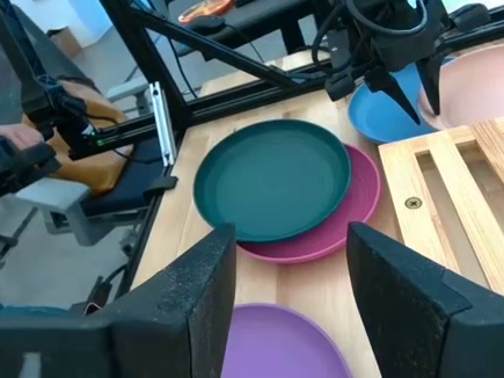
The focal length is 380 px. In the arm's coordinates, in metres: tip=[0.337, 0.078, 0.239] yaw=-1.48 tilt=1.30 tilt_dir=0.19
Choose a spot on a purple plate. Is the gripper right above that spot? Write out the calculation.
Purple plate: pixel (279, 344)
Where the gripper would land: (349, 360)
Offset right in the image ≈ -0.079 m
Offset up in the image ≈ 0.103 m
Image right, in the arm's axes = (cos(yaw), sin(yaw)) = (cos(-1.48), sin(-1.48)) = (0.091, -0.996)
Image up, in the arm's axes = (-sin(yaw), cos(yaw)) = (0.996, 0.091)
Move = offset right × image right + offset up × image up = -0.079 × (0.091, -0.996) + 0.103 × (0.996, 0.091) = (0.095, 0.088) m
New position = tip + move = (0.337, 0.078) + (0.095, 0.088) = (0.432, 0.166) m
Distance to move = √(0.095² + 0.088²) = 0.129 m
Lined up (within 0.02 m)? 0.129 ≥ 0.02, so no
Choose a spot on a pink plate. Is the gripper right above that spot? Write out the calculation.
Pink plate: pixel (318, 242)
Where the gripper would land: (349, 360)
Offset right in the image ≈ -0.029 m
Offset up in the image ≈ 0.204 m
Image right, in the arm's axes = (cos(yaw), sin(yaw)) = (cos(-1.48), sin(-1.48)) = (0.091, -0.996)
Image up, in the arm's axes = (-sin(yaw), cos(yaw)) = (0.996, 0.091)
Move = offset right × image right + offset up × image up = -0.029 × (0.091, -0.996) + 0.204 × (0.996, 0.091) = (0.201, 0.047) m
New position = tip + move = (0.337, 0.078) + (0.201, 0.047) = (0.538, 0.125) m
Distance to move = √(0.201² + 0.047²) = 0.206 m
Lined up (within 0.02 m)? 0.206 ≥ 0.02, so no
